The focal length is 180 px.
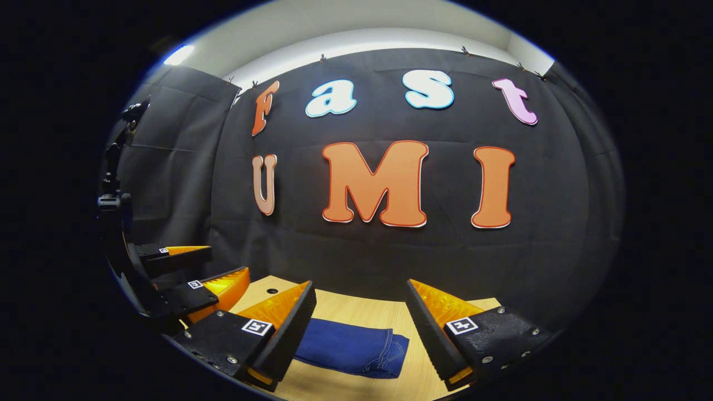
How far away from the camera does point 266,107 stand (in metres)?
0.62

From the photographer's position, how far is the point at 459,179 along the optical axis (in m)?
0.48

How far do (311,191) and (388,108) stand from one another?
0.42 m

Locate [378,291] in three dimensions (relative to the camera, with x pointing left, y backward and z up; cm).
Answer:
(-7.8, -60.2, -37.2)

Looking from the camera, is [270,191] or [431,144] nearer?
[431,144]

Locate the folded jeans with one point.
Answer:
[352,348]

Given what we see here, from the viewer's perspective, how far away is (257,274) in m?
0.71

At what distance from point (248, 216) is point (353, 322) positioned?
2.207ft

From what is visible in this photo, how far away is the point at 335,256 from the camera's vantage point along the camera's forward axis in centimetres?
61.1

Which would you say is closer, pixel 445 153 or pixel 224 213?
pixel 445 153

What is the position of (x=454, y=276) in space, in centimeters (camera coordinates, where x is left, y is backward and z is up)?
(-34.6, -52.5, -29.1)

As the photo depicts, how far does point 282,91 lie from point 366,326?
109.6 centimetres

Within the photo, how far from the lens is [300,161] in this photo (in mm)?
602

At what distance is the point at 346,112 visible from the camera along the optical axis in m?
0.54

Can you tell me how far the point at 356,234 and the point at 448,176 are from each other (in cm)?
36.1

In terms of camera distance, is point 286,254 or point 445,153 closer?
point 445,153

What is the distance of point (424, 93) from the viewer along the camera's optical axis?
47.3 centimetres

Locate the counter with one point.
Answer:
(406,373)

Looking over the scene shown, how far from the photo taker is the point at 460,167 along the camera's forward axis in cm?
47.7
